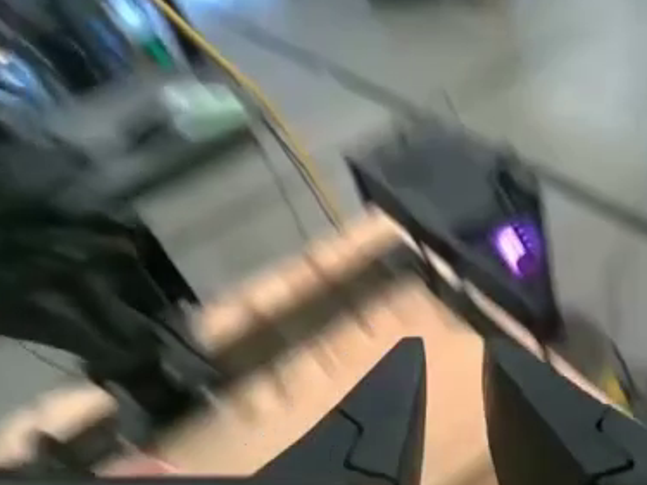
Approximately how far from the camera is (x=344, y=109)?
11.637 feet

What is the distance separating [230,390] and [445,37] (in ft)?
12.586

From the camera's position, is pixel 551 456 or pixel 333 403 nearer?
pixel 551 456

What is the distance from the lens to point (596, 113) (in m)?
2.634

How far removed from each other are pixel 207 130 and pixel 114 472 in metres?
0.628

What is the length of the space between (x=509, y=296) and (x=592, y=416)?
0.597 metres

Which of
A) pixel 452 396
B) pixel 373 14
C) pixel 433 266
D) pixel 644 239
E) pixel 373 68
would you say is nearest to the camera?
pixel 452 396

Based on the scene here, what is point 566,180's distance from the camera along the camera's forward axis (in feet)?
7.498

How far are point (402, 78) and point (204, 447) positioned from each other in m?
3.348

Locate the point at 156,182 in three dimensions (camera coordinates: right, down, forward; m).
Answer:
(-0.293, -0.107, 1.058)

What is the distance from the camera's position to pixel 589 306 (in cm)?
171.5

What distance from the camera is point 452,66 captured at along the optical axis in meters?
3.622

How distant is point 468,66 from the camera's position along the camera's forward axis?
355.2 centimetres

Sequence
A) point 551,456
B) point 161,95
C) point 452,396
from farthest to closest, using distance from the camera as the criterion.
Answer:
1. point 161,95
2. point 452,396
3. point 551,456

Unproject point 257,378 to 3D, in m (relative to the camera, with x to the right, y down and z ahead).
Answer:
(-0.081, 0.173, 0.724)

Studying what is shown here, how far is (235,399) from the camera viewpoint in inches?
27.97

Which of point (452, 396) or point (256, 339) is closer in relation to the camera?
point (452, 396)

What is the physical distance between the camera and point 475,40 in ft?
12.581

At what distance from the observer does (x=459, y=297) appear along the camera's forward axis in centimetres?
67.9

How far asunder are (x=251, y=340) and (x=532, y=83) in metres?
2.856

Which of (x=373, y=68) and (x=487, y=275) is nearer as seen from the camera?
(x=487, y=275)

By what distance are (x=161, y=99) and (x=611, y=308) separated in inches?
56.11

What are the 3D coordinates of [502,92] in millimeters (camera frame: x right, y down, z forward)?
(1033, -866, 3125)
